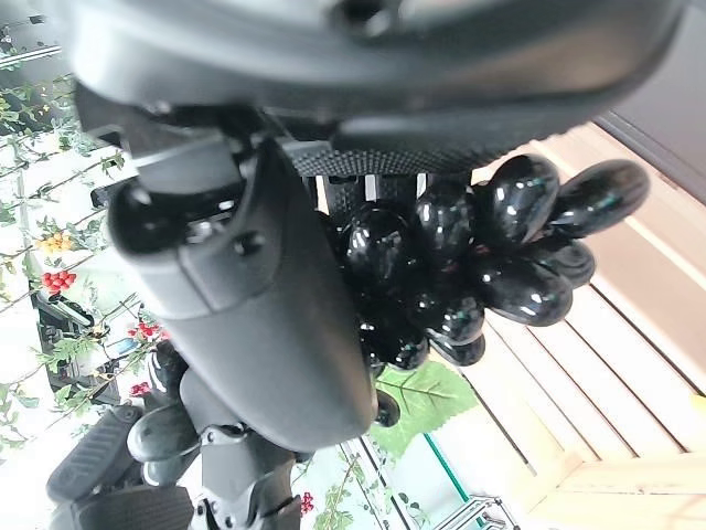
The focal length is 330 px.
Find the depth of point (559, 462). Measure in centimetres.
Looks like 51.2 centimetres.
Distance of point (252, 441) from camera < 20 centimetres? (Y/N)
Y
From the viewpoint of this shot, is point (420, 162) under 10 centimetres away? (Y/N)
Y
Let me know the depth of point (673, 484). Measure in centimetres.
The depth is 33.9 centimetres.
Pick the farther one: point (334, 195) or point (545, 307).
My answer is point (334, 195).
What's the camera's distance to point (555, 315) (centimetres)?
Close to 8.9 centimetres.
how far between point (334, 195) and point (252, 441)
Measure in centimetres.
Somewhere around 11.3 centimetres.
